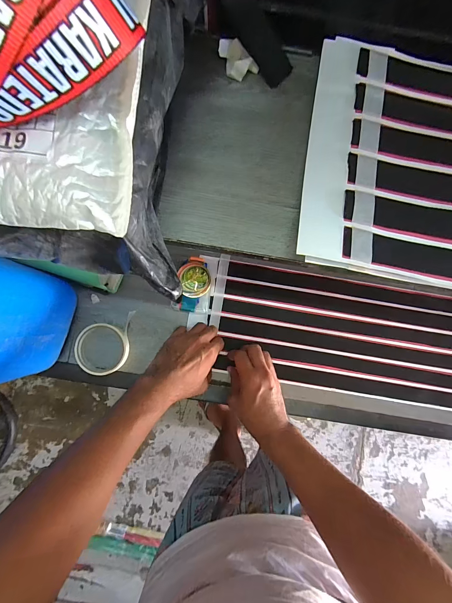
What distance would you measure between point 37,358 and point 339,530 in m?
0.47

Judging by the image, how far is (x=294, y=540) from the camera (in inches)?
16.08

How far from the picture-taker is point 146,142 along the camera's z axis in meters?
0.18

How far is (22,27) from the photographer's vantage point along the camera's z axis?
0.11 meters

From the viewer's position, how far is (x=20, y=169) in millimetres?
141

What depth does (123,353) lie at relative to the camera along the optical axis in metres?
0.51

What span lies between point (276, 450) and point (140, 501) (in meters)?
1.15

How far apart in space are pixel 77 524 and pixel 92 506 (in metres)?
0.02

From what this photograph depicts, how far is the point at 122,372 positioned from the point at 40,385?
1.02 metres

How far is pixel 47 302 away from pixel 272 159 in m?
0.36

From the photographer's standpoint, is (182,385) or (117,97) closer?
(117,97)

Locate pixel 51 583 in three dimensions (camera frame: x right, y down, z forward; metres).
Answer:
(-0.140, 0.226, 0.229)

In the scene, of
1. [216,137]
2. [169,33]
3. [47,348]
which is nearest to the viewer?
[169,33]

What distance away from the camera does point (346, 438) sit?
1288 mm

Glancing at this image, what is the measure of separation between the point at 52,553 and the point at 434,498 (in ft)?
5.27

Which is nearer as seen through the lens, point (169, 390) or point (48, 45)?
point (48, 45)

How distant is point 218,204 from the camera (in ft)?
0.84

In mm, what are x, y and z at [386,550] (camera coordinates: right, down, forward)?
(159, 247, 284)

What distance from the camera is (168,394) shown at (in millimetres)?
387

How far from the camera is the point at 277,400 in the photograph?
44.9cm

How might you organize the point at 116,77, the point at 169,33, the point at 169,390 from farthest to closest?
the point at 169,390
the point at 169,33
the point at 116,77

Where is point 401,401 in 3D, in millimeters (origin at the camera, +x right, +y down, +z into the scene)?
(330, 188, 536)

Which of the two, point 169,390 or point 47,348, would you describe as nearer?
point 169,390
